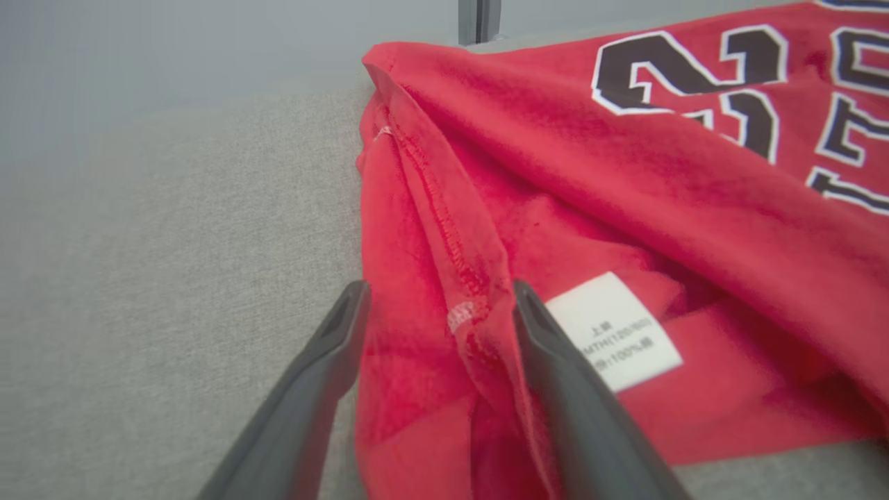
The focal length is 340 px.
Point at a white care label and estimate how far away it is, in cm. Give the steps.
Pixel: (614, 330)
Endpoints: (580, 285), (650, 378)
Span in the image = sqrt((650 - 580)**2 + (378 - 285)**2) = 116 px
Real span ~ 2.9 cm
Depth = focal length * real span / span in the image = 340 * 2.9 / 116 = 8.5 cm
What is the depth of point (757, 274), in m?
0.093
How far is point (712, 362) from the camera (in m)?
0.093
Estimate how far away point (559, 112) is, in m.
0.141
